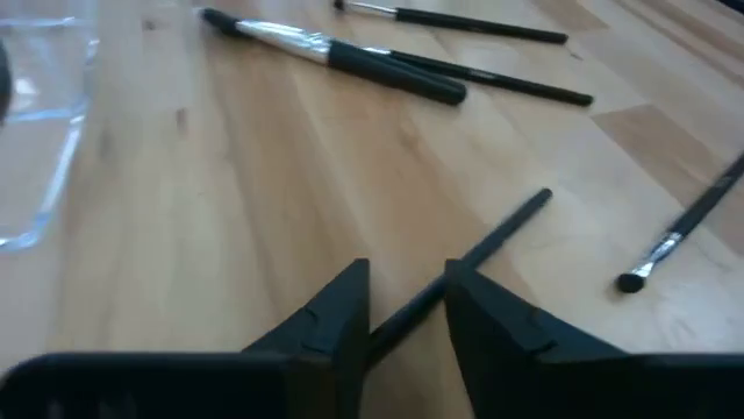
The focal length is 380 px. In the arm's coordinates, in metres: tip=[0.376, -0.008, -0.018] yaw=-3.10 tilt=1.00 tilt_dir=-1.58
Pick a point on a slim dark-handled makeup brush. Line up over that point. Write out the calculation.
Slim dark-handled makeup brush: at (494, 243)
Where the gripper would land: (409, 278)
Offset right in the image ~ 0.025 m
Offset up in the image ~ 0.010 m
Image right, in the arm's axes = (cos(yaw), sin(yaw)) = (cos(-3.10), sin(-3.10)) = (-0.999, -0.042)
Image up, in the arm's axes = (-sin(yaw), cos(yaw)) = (0.042, -0.999)
Move = offset right * image right + offset up * image up = 0.025 * (-0.999, -0.042) + 0.010 * (0.042, -0.999) = (-0.025, -0.011) m
Target = tip + move = (0.376, -0.008) + (-0.025, -0.011) = (0.351, -0.019) m
Distance to move = sqrt((-0.025)**2 + (-0.011)**2) = 0.027 m
Lined up already (within 0.02 m)? 0.027 >= 0.02, so no
